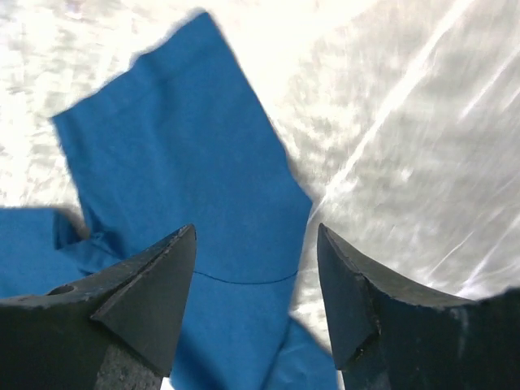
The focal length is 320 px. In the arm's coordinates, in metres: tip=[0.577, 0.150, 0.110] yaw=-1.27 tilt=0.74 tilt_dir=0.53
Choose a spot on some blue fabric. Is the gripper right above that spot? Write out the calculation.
Blue fabric: at (174, 146)
Where the gripper would land: (285, 199)
Gap right in the picture: about -0.087 m
Gap up in the picture: about 0.039 m
Picture right, in the arm's axes = (cos(yaw), sin(yaw)) = (cos(-1.27), sin(-1.27)) = (0.296, -0.955)
Picture up, in the arm's axes = (-sin(yaw), cos(yaw)) = (0.955, 0.296)
Move = gap right * picture right + gap up * picture up = -0.087 * (0.296, -0.955) + 0.039 * (0.955, 0.296) = (0.011, 0.095) m
Target = tip + move = (0.577, 0.150) + (0.011, 0.095) = (0.588, 0.245) m
Distance to move = sqrt(0.011^2 + 0.095^2) = 0.096 m
Lined up (within 0.02 m)? 0.096 >= 0.02, so no
